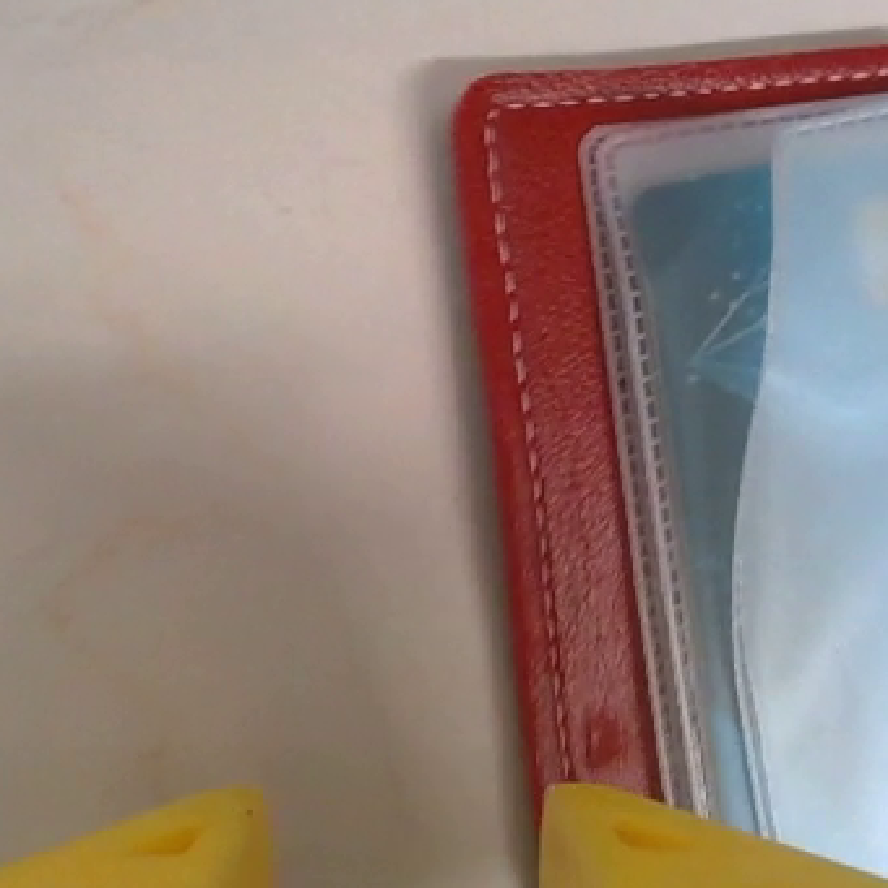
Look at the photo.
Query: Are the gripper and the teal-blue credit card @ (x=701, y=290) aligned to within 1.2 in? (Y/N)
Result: N
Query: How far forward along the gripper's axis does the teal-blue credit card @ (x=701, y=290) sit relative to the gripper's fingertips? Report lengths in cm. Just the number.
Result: 4
